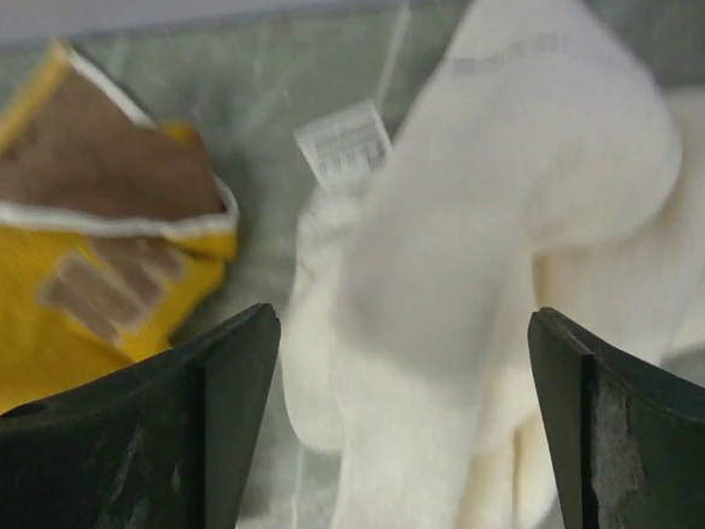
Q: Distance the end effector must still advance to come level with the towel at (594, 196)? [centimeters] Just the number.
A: 3.6
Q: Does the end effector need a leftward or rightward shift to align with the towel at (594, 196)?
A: right
